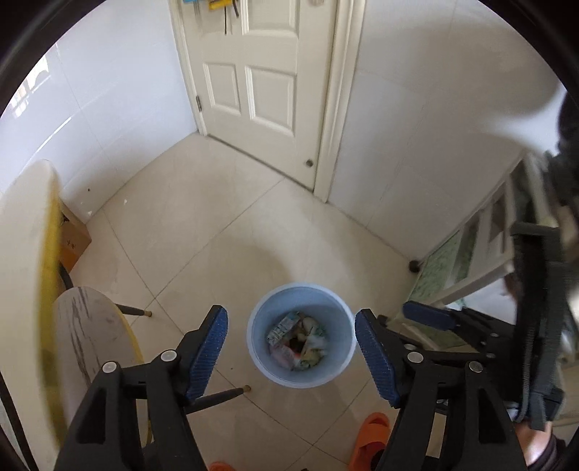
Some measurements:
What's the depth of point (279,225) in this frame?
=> Close to 93 cm.
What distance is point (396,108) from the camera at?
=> 47 cm or so.
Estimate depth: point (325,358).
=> About 65 cm from the camera.
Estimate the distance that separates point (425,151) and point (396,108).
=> That's roughly 14 cm.
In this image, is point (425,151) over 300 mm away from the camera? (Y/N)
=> Y
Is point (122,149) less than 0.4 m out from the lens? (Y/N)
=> N
